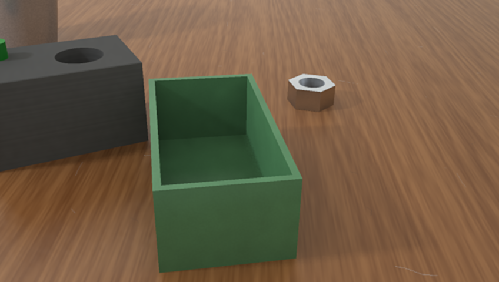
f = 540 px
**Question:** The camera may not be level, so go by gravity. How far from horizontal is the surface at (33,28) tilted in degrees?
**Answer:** 82

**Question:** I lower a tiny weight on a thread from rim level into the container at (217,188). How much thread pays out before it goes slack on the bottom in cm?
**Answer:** 4

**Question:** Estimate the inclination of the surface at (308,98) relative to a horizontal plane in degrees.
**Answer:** 90

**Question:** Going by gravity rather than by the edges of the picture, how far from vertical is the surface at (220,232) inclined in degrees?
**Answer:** 0

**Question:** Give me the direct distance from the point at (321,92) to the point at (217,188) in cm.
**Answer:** 19

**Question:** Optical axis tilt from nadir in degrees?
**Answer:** 61

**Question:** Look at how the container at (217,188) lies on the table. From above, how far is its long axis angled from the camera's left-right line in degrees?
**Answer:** 80

